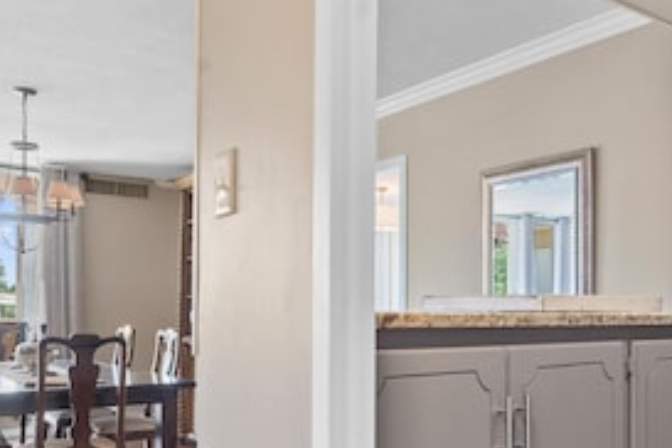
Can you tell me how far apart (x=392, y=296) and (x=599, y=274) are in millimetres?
1759

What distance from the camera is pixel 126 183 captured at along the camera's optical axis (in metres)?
7.81

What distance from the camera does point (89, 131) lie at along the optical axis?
606cm

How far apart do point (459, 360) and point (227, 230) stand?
534 mm

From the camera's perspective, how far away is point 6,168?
7338 millimetres

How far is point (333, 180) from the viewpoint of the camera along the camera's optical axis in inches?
46.6

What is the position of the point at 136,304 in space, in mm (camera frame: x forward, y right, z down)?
(7692, -2002, 851)

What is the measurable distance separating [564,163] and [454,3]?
928 mm

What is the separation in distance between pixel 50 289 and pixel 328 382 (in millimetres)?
6555

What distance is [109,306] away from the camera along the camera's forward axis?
756 centimetres

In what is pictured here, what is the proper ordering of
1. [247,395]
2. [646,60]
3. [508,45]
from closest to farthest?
1. [247,395]
2. [646,60]
3. [508,45]

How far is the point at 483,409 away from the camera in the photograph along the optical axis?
141cm

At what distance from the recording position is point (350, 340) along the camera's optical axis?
1.16 meters

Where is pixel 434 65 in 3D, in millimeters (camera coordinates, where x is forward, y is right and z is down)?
(4210, 565, -862)

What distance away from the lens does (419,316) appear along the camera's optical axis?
4.36 feet

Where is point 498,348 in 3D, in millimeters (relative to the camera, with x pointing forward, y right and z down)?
(1451, 333, 255)

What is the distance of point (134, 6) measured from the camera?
145 inches

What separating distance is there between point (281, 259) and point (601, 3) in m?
2.56

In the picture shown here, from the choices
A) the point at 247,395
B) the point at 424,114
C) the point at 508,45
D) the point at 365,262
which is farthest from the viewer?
the point at 424,114

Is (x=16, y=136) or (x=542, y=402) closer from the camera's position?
(x=542, y=402)

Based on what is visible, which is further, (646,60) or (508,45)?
(508,45)

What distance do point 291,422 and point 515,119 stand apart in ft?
10.1
